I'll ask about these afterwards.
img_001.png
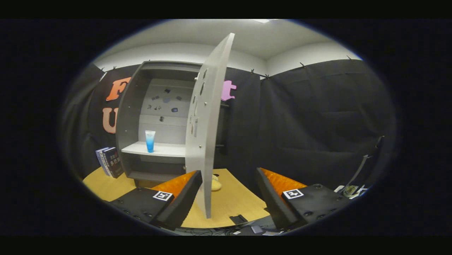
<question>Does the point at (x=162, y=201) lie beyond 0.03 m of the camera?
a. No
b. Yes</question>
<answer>b</answer>
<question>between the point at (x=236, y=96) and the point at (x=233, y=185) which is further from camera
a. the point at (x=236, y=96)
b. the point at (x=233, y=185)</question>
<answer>a</answer>
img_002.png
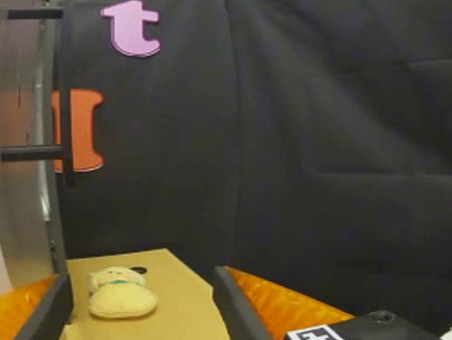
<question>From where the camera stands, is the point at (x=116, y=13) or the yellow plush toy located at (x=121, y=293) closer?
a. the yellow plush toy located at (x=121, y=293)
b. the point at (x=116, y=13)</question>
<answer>a</answer>
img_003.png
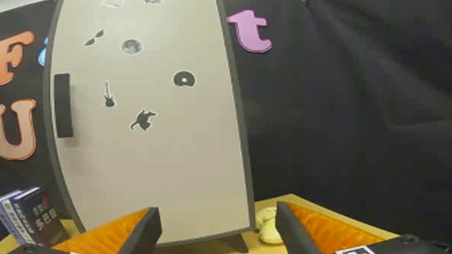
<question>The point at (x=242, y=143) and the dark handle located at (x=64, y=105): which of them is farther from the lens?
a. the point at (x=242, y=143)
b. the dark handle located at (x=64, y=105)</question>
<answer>a</answer>
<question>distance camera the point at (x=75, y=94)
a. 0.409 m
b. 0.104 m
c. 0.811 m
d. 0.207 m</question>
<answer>a</answer>
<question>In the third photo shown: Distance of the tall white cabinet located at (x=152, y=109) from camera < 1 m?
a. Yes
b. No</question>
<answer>a</answer>
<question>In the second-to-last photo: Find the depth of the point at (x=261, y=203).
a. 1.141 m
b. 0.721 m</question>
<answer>a</answer>
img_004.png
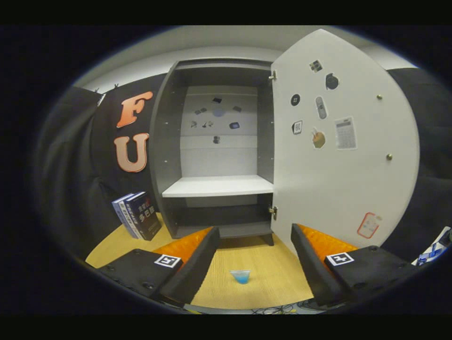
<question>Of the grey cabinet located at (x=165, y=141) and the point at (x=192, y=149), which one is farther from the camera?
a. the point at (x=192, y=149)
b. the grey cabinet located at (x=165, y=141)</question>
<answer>a</answer>
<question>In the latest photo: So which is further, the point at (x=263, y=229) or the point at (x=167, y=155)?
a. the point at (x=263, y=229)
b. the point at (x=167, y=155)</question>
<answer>a</answer>
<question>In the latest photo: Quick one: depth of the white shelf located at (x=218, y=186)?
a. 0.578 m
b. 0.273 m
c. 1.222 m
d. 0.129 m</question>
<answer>a</answer>
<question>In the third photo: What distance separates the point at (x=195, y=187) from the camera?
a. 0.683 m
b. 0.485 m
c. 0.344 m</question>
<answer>b</answer>
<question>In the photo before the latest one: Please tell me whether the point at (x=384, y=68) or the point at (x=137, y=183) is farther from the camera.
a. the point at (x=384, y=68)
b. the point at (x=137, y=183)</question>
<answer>a</answer>
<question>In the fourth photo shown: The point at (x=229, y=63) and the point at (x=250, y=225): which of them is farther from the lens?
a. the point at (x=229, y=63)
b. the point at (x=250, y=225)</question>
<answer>b</answer>
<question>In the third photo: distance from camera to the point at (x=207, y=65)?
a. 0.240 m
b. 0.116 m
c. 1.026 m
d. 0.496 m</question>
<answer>d</answer>
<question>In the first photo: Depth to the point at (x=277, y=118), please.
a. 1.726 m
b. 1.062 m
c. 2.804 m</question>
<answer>b</answer>
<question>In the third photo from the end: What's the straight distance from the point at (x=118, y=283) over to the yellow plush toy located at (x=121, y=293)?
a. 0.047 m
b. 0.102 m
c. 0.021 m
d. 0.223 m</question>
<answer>a</answer>
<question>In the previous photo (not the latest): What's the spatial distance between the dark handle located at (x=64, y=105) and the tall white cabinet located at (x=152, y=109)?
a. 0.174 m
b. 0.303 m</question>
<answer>a</answer>
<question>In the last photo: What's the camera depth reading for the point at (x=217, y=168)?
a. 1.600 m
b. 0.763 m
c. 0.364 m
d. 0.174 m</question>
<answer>b</answer>
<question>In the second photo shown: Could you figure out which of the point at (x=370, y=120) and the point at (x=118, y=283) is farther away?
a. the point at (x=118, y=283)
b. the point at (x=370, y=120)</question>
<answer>b</answer>
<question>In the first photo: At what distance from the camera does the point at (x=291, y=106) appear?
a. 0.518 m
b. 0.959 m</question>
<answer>b</answer>
